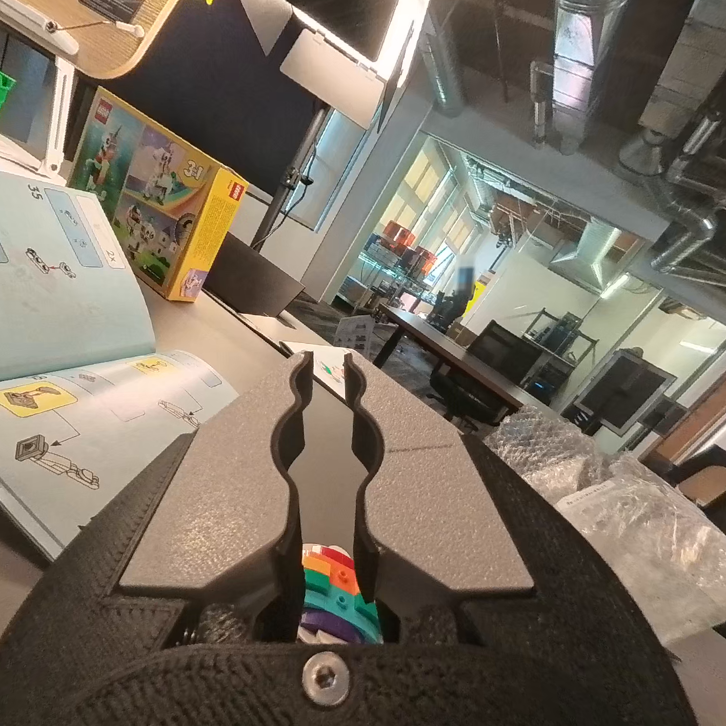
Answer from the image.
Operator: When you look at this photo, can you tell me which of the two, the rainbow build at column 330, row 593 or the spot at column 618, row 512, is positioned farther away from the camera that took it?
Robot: the spot at column 618, row 512
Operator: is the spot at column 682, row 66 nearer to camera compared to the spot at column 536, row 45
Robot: yes
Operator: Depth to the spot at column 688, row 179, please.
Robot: 399cm
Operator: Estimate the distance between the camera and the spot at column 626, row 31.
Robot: 340cm
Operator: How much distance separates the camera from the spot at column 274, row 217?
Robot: 81cm
